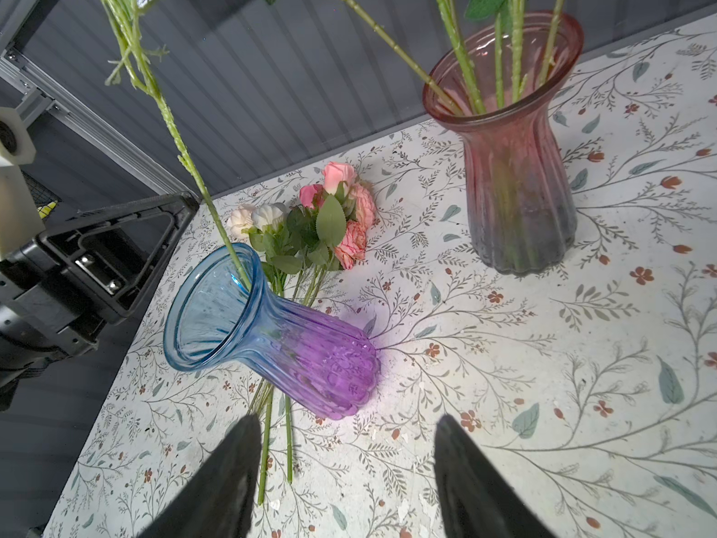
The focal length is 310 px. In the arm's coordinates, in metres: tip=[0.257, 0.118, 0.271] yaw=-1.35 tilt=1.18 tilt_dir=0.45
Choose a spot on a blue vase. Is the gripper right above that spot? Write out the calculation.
Blue vase: at (313, 354)
Going straight down, the gripper lands at: (486, 481)
Gap right in the picture ≈ -0.111 m
Gap up in the picture ≈ 0.090 m
Picture right, in the arm's axes = (cos(yaw), sin(yaw)) = (cos(-1.35), sin(-1.35)) = (0.219, -0.976)
Picture up, in the arm's axes = (-sin(yaw), cos(yaw)) = (0.976, 0.219)
Move = gap right × picture right + gap up × picture up = -0.111 × (0.219, -0.976) + 0.090 × (0.976, 0.219) = (0.064, 0.128) m
Goal = tip + move = (0.257, 0.118) + (0.064, 0.128) = (0.321, 0.246) m
Distance to move = √(0.064² + 0.128²) = 0.143 m
Lined up (within 0.02 m)? 0.143 ≥ 0.02, so no
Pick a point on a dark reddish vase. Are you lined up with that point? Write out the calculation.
Dark reddish vase: at (519, 198)
Going straight down, the gripper lands at: (486, 481)
Gap right in the picture ≈ 0.096 m
Gap up in the picture ≈ 0.175 m
Picture right, in the arm's axes = (cos(yaw), sin(yaw)) = (cos(-1.35), sin(-1.35)) = (0.219, -0.976)
Picture up, in the arm's axes = (-sin(yaw), cos(yaw)) = (0.976, 0.219)
Move = gap right × picture right + gap up × picture up = 0.096 × (0.219, -0.976) + 0.175 × (0.976, 0.219) = (0.192, -0.055) m
Goal = tip + move = (0.257, 0.118) + (0.192, -0.055) = (0.449, 0.063) m
Distance to move = √(0.192² + (-0.055)²) = 0.200 m
Lined up (within 0.02 m)? 0.200 ≥ 0.02, so no
